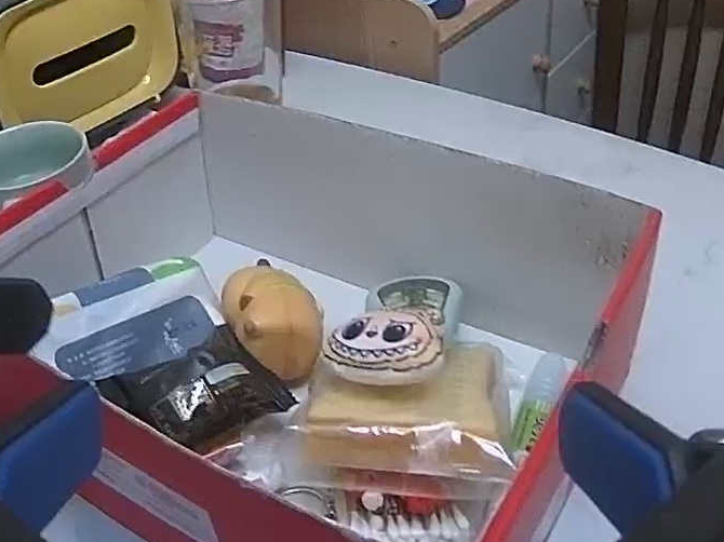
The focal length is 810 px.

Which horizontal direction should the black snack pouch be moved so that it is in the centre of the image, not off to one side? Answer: right
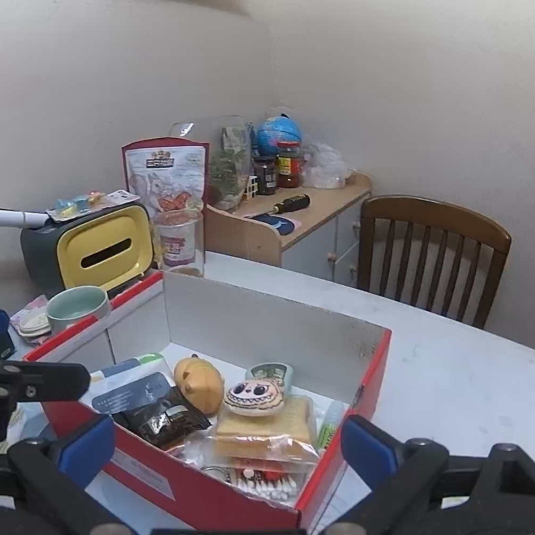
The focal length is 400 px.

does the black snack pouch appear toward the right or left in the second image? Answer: left
